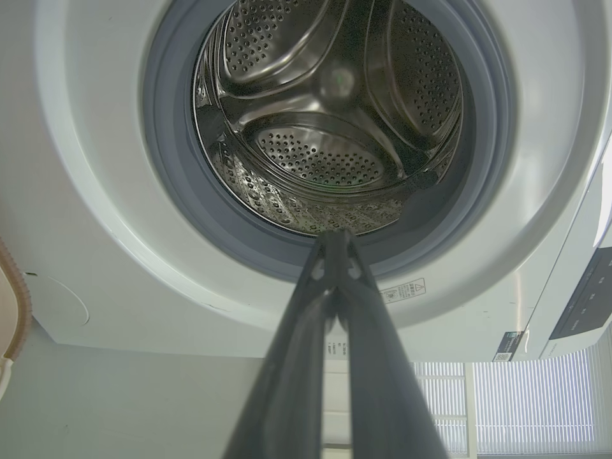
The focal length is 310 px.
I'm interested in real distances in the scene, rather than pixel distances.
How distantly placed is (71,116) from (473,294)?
1.523 ft

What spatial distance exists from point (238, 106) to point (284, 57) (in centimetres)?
14.2

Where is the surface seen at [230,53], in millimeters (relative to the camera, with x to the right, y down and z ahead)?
(-149, -349, 628)

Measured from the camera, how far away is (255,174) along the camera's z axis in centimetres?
71.6

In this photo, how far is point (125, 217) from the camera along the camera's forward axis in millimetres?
381

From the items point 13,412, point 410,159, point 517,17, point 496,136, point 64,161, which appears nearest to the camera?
point 517,17

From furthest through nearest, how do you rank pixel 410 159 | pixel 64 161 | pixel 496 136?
pixel 410 159, pixel 64 161, pixel 496 136

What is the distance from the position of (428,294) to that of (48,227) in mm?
456

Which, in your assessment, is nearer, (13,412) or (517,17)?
(517,17)

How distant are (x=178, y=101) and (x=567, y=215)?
0.400m

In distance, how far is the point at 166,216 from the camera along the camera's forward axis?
1.238 ft

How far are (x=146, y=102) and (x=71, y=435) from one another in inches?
24.93

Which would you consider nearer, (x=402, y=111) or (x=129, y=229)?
(x=129, y=229)

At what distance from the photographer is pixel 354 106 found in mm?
641

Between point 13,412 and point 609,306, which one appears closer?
point 609,306

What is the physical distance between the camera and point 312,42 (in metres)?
0.589

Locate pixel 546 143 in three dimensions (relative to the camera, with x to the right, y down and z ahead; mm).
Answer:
(220, -79, 261)

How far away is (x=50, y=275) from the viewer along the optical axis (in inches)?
17.13

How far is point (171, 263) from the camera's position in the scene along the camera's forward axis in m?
0.413

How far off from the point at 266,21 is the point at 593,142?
576 millimetres

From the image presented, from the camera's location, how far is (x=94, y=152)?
0.340 m

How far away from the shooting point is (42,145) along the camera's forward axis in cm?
32.3

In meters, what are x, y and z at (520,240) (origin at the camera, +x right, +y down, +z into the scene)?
(0.230, 0.012, 0.314)
